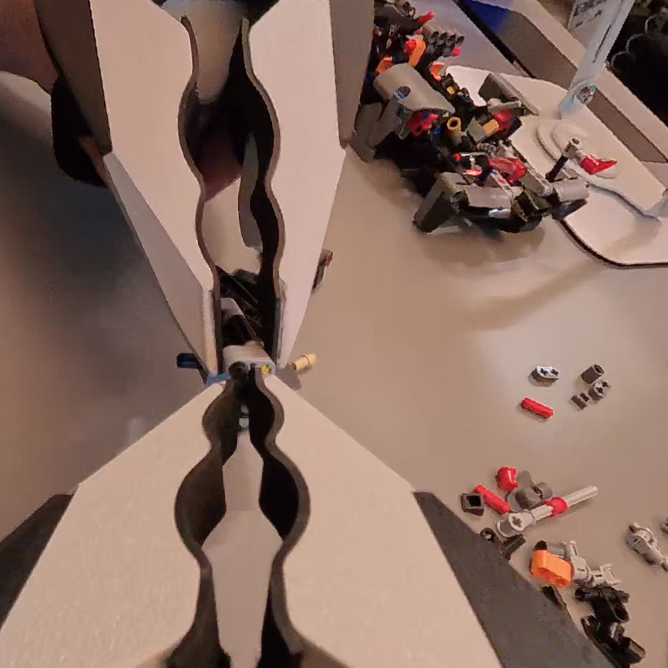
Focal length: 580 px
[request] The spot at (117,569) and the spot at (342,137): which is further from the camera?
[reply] spot at (342,137)
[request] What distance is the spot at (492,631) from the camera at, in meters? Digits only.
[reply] 0.070
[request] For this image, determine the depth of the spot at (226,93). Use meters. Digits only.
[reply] 0.205
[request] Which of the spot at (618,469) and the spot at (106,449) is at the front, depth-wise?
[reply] spot at (106,449)
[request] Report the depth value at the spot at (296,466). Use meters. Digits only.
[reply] 0.098
